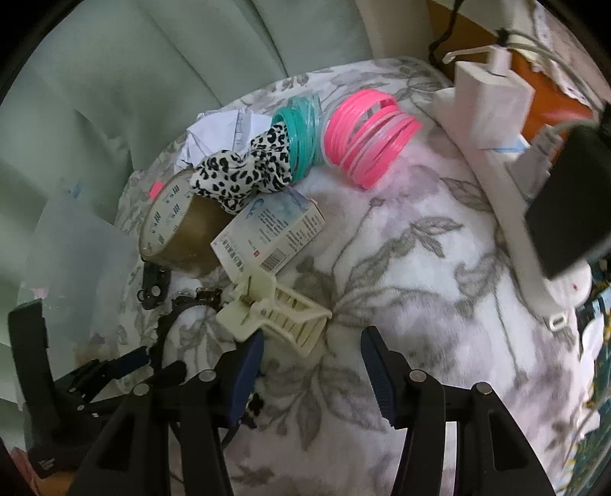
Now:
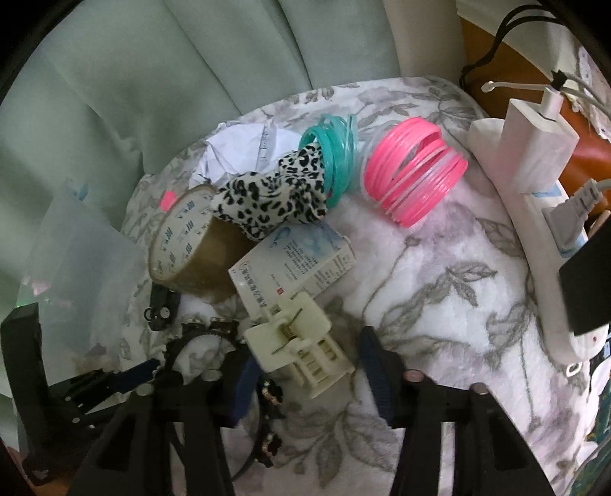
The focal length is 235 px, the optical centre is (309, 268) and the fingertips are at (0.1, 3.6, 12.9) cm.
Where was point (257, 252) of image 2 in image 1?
[235, 223]
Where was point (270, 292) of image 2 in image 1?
[247, 256]
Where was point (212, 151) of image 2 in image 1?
[192, 138]
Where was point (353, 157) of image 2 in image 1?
[315, 130]
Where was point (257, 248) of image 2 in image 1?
[235, 219]
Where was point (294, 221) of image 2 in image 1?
[265, 191]
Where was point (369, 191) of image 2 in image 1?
[330, 157]
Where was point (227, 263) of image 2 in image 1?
[209, 235]
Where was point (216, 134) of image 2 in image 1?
[196, 123]
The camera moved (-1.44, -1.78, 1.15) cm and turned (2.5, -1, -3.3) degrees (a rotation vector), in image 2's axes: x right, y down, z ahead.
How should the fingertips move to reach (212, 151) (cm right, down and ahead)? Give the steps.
In image 1: (192, 138)
Lens distortion: too large to triangulate
Estimated depth ~ 15.1 cm
Right of the camera ~ -7.4 cm
Down from the camera ~ -8.8 cm
Offset = (right, down, depth) - fingertips = (-7.4, -8.8, 15.1) - (0.1, 3.6, 12.9) = (-7.5, -12.4, 2.2) cm
Is that point where the fingertips would close? no
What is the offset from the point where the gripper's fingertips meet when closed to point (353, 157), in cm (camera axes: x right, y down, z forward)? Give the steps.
In image 1: (315, 130)
Lens distortion: noticeable, but triangulation still works here
Without the rotation = (315, 130) rotated by (-2.5, 1, 3.3) degrees = (326, 144)
Shift in x = 326 - 353 = -27 px
Pixels from centre = 326 - 309 = 17 px
Depth = (focal length * move right - pixels from centre * move ahead) / shift = (235 * (-1.44) - 17 * 1.15) / (-27) = (-338.4 - 19.55) / (-27) = -357.95 / (-27) = 13.3 cm
Right of the camera ~ 2.7 cm
Down from the camera ~ -6.9 cm
Offset = (right, down, depth) - fingertips = (2.7, -6.9, 13.3) - (0.1, 3.6, 12.9) = (2.6, -10.5, 0.4) cm
Is that point where the fingertips would close? no
